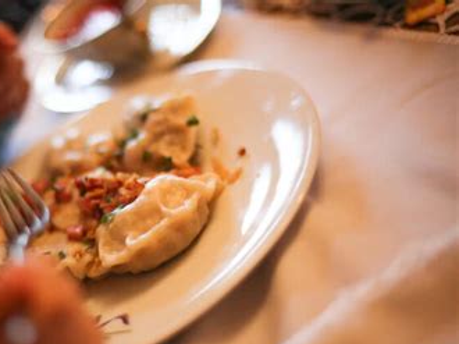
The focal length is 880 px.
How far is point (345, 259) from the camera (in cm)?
49.5
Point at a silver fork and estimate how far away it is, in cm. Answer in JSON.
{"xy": [18, 212], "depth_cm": 57.8}
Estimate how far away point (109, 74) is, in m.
0.79
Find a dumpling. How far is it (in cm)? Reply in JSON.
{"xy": [157, 223], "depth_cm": 54.7}
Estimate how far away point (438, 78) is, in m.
0.55
